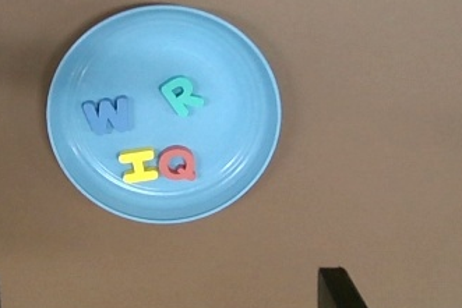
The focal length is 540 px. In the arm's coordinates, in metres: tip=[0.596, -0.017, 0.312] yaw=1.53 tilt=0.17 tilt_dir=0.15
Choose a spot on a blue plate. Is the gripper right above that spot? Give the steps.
Blue plate: at (151, 42)
Where the gripper would land: (167, 50)
Gap right in the picture ≈ -0.013 m
Gap up in the picture ≈ 0.007 m
Picture right, in the arm's axes = (cos(yaw), sin(yaw)) = (cos(1.53), sin(1.53)) = (0.041, 0.999)
Picture up, in the arm's axes = (-sin(yaw), cos(yaw)) = (-0.999, 0.041)
Move = gap right * picture right + gap up * picture up = -0.013 * (0.041, 0.999) + 0.007 * (-0.999, 0.041) = (-0.008, -0.013) m
Target = tip + move = (0.596, -0.017) + (-0.008, -0.013) = (0.588, -0.030) m
Distance to move = sqrt((-0.008)^2 + (-0.013)^2) = 0.015 m
Lined up (within 0.02 m)? 0.015 < 0.02, so yes
